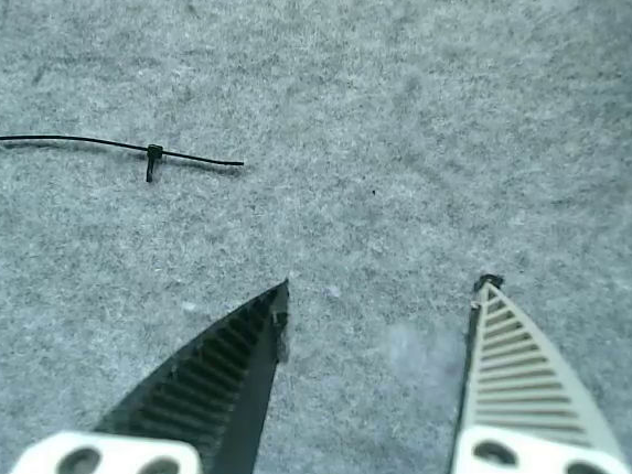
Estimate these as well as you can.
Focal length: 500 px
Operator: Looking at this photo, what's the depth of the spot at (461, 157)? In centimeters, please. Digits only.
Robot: 17.4
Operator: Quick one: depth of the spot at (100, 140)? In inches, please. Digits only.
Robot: 7.5
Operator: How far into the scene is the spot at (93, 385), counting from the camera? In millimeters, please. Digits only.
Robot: 183
